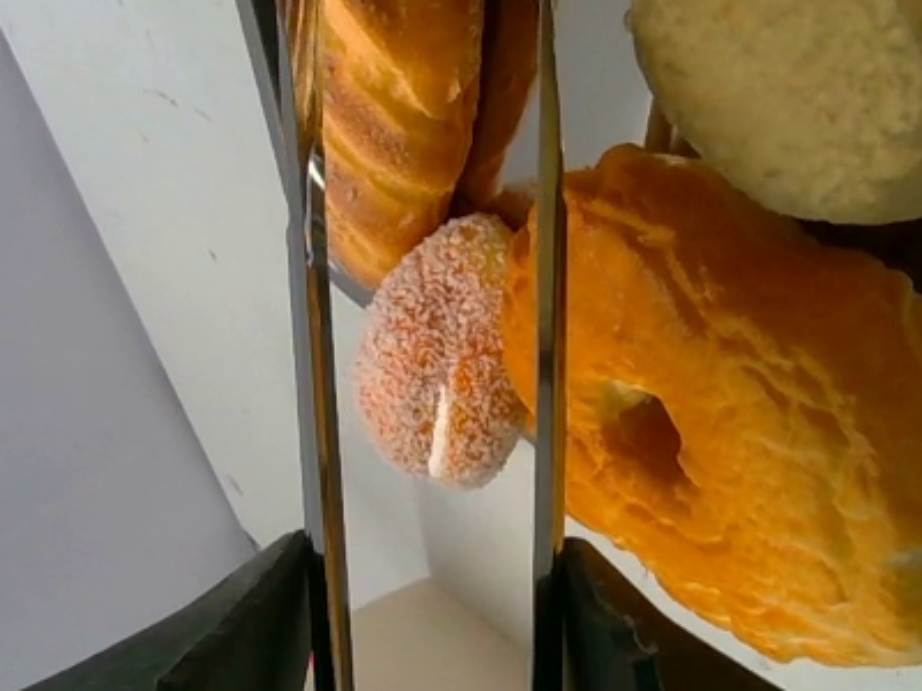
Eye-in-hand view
Question: If the goal is to move the gripper toward the ridged loaf, is the correct sideways direction left or right?
Answer: left

Question: For reaching the pinkish round bun, does the ridged loaf go up or down in the picture?
Answer: down

Question: Would the fingertips undershoot the level of the ridged loaf were the gripper moved 20 centimeters forward along its axis?
Answer: No

